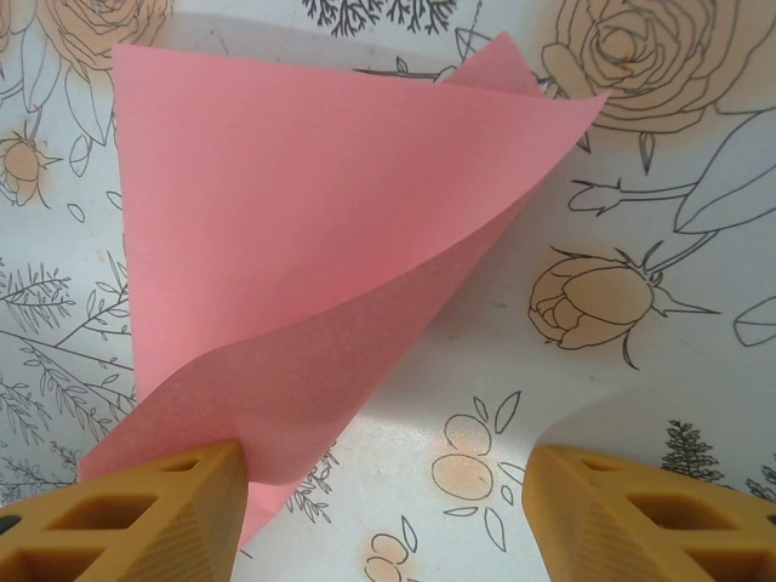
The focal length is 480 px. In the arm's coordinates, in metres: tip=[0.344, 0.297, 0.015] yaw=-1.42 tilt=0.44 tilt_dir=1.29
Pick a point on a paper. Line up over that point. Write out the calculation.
Paper: at (332, 251)
Spot straight below the gripper: (407, 442)
Gap right in the picture ≈ -0.013 m
Gap up in the picture ≈ 0.040 m
Picture right, in the arm's axes = (cos(yaw), sin(yaw)) = (cos(-1.42), sin(-1.42)) = (0.150, -0.989)
Picture up, in the arm's axes = (-sin(yaw), cos(yaw)) = (0.989, 0.150)
Move = gap right × picture right + gap up × picture up = -0.013 × (0.150, -0.989) + 0.040 × (0.989, 0.150) = (0.038, 0.019) m
Target = tip + move = (0.344, 0.297) + (0.038, 0.019) = (0.382, 0.316) m
Length of the move = √(0.038² + 0.019²) = 0.042 m
Lined up to begin with (within 0.02 m)? 0.042 ≥ 0.02, so no
